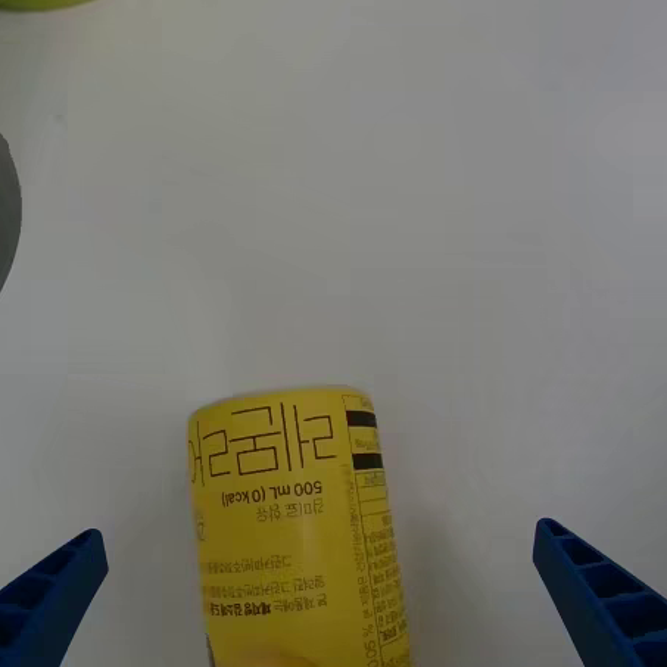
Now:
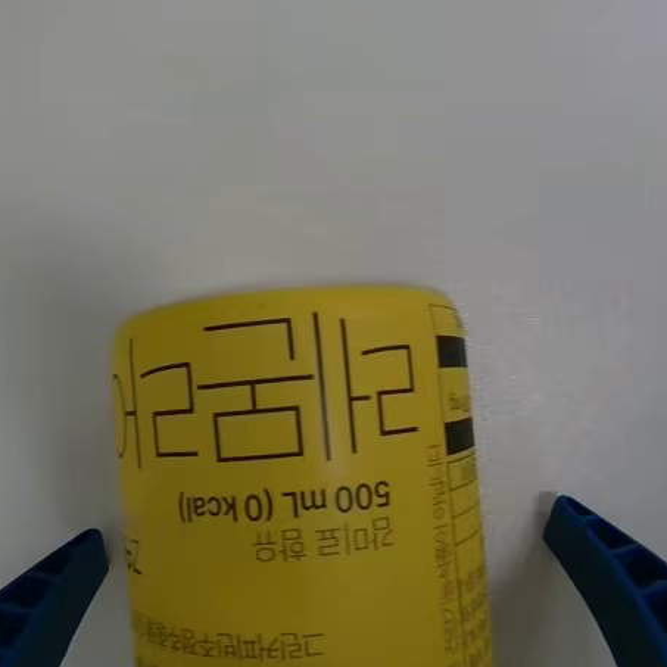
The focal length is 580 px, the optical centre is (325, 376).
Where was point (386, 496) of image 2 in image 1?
[319, 488]
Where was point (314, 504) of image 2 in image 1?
[284, 492]
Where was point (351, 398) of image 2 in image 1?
[300, 441]
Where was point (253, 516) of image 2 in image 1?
[256, 499]
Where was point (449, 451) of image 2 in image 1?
[356, 468]
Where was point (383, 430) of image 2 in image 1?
[317, 456]
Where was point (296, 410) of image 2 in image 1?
[274, 448]
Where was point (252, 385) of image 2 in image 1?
[253, 438]
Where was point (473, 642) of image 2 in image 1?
[376, 569]
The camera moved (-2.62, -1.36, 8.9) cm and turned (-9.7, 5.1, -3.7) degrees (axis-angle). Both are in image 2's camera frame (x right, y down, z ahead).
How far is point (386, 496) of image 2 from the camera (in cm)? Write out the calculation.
In image 1: (319, 488)
Lens distortion: small
Without the rotation = (319, 488) rotated by (9.7, -5.1, 3.7) degrees = (264, 387)
Parallax in x = 264 - 386 = -122 px
Pixels from centre = 264 - 325 = -61 px
Depth = (focal length · move right - pixels from centre · move ahead) / parallax = (580 · (-2.62) - (-61) · 8.9) / (-122) = (-1519.6 - (-542.9)) / (-122) = -976.7 / (-122) = 8.0 cm
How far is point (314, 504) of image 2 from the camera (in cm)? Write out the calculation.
In image 1: (284, 492)
Lens distortion: small
Without the rotation = (284, 492) rotated by (9.7, -5.1, 3.7) degrees = (229, 388)
Parallax in y = 388 - 504 = -116 px
Pixels from centre = 388 - 376 = 12 px
Depth = (focal length · move down - pixels from centre · move ahead) / parallax = (580 · (-1.36) - 12 · 8.9) / (-116) = (-788.8 - 106.8) / (-116) = -895.6 / (-116) = 7.7 cm
